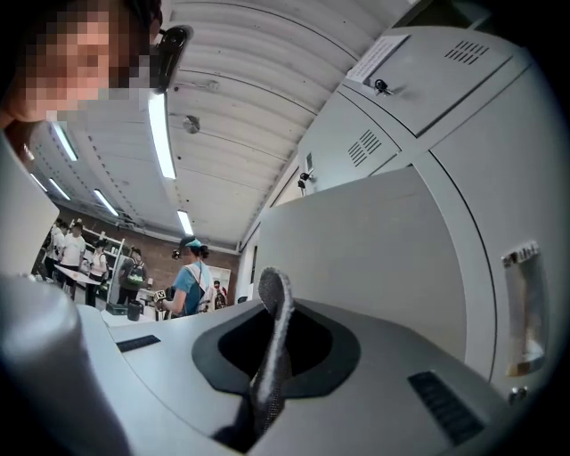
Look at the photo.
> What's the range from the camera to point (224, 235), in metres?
3.928m
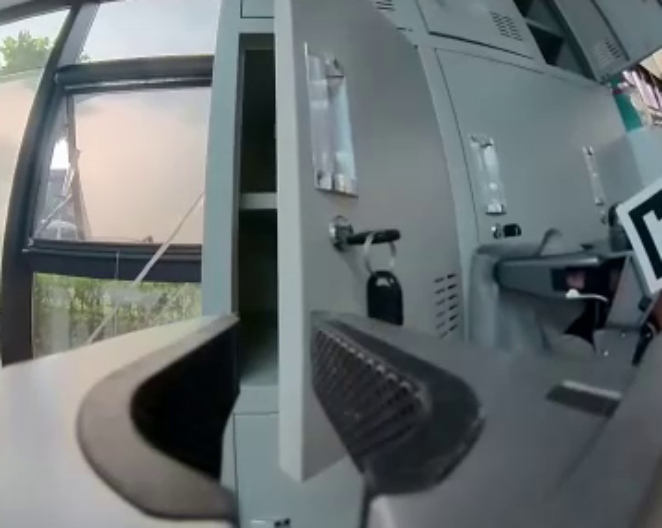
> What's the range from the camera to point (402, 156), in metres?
0.241m
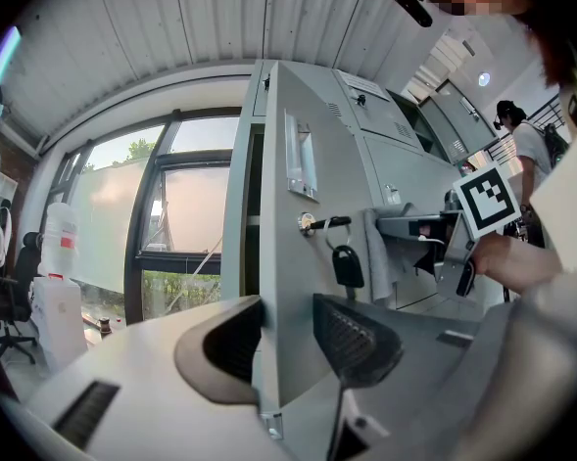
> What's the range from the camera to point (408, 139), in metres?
0.373m
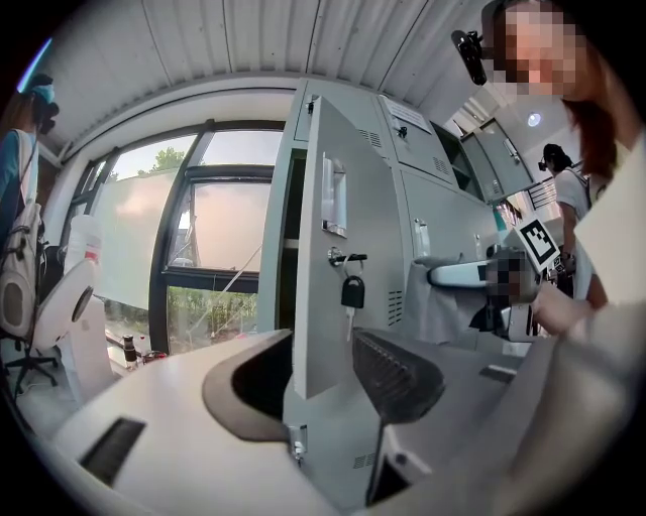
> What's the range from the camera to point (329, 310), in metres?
0.139m
